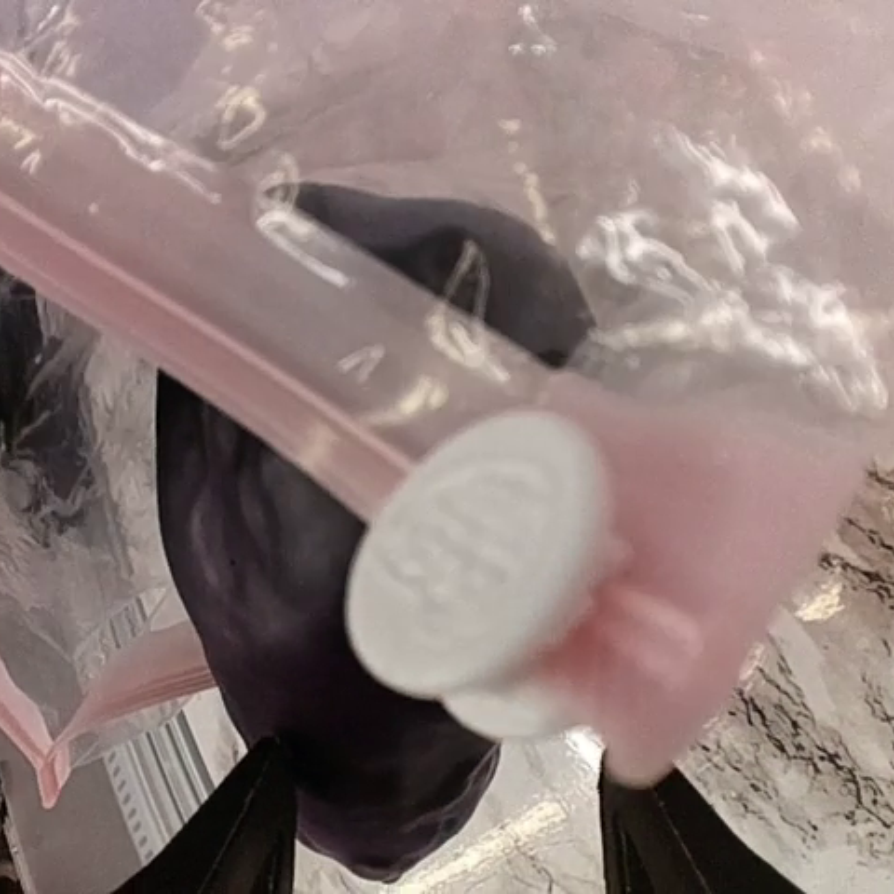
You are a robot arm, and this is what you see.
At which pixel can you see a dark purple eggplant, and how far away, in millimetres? (300, 615), 77 millimeters
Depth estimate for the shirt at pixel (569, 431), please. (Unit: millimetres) not found
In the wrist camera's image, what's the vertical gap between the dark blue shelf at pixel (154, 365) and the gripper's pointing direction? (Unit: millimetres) not in view
